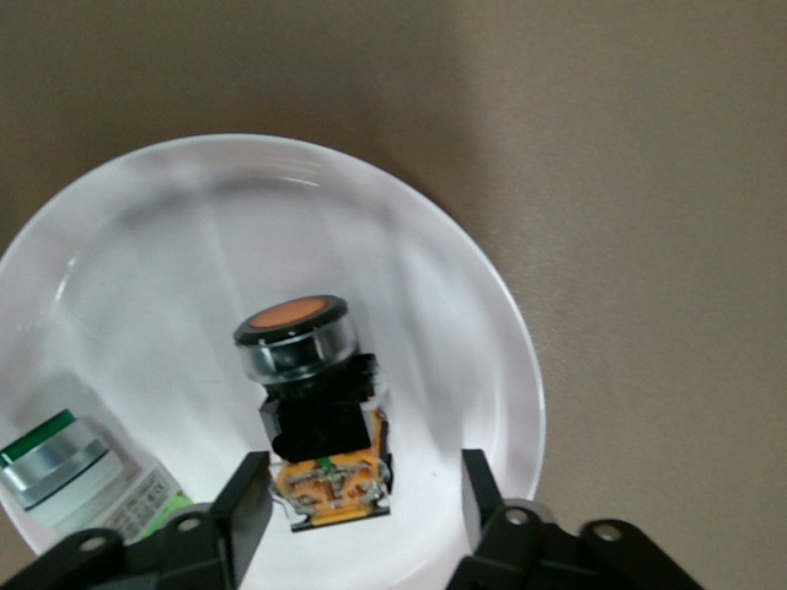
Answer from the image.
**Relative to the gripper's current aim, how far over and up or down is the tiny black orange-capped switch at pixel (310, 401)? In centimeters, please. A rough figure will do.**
Left by 1 cm, then up by 3 cm

